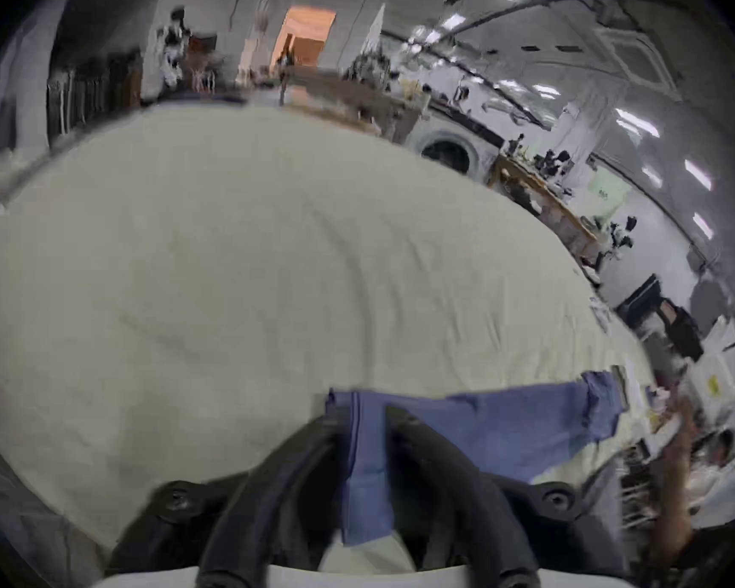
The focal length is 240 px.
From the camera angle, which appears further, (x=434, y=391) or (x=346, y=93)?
(x=346, y=93)

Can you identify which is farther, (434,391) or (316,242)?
(316,242)

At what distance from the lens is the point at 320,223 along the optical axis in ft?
1.049

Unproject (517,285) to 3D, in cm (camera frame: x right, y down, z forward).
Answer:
(32.6, -2.0, 46.6)

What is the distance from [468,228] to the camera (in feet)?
1.748

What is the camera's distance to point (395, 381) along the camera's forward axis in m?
0.224

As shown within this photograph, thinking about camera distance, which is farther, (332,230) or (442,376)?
(332,230)

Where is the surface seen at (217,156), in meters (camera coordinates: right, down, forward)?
(-0.266, -0.248, 0.334)

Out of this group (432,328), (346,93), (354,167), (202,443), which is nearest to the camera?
(202,443)

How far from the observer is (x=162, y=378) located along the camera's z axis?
0.135 m

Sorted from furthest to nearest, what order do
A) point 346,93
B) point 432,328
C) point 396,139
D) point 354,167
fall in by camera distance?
point 396,139, point 346,93, point 354,167, point 432,328

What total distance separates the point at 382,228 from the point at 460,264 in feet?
0.504

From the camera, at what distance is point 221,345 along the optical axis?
17.3 cm

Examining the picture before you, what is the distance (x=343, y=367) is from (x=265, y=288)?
4.23 inches

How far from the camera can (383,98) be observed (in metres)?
1.172

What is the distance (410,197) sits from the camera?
50.9cm

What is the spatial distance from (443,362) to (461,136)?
4.978 feet

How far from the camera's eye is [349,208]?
1.228 ft

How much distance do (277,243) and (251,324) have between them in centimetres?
11.0

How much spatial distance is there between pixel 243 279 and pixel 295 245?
0.080 m

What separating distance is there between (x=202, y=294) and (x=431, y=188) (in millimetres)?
615

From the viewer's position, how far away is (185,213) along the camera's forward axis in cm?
23.2

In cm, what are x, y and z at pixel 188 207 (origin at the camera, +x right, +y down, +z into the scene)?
(-22.5, -11.1, 24.0)
